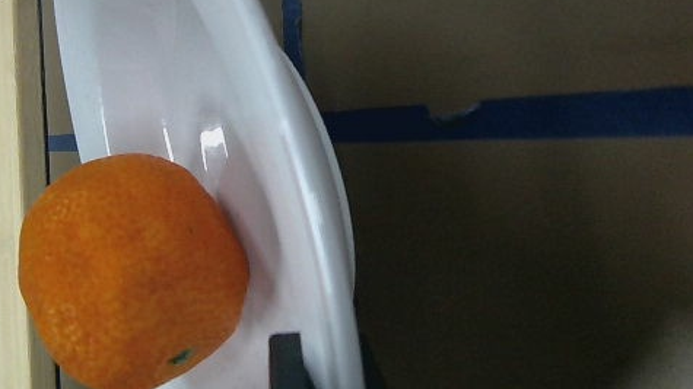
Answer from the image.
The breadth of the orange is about fifty-nine millimetres.
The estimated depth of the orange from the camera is one hundred seventy millimetres.
